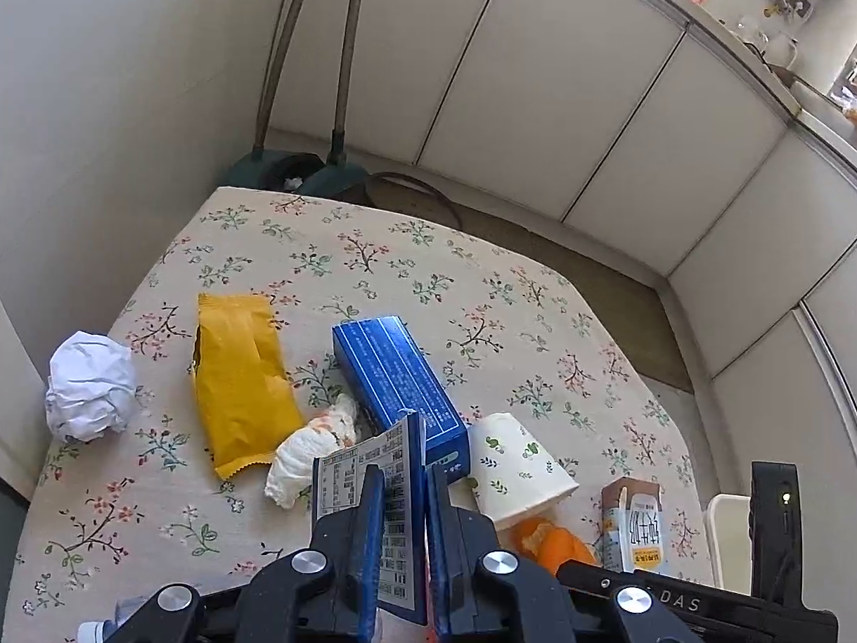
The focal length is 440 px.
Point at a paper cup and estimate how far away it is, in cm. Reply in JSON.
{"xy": [519, 480], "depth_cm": 30.1}
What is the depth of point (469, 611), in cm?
6.7
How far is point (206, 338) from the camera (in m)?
0.273
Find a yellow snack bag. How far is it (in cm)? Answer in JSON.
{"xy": [245, 394], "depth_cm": 27.7}
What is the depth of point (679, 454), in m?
0.435
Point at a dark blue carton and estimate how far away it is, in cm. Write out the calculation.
Pixel: (386, 368)
Endpoints: (369, 419), (436, 379)
Size in the image = √((436 − 369)² + (419 − 379)²) = 78 px
Real size ≈ 5.8 cm
Distance = focal length × real size ÷ size in the image = 440 × 5.8 ÷ 78 = 32.7 cm
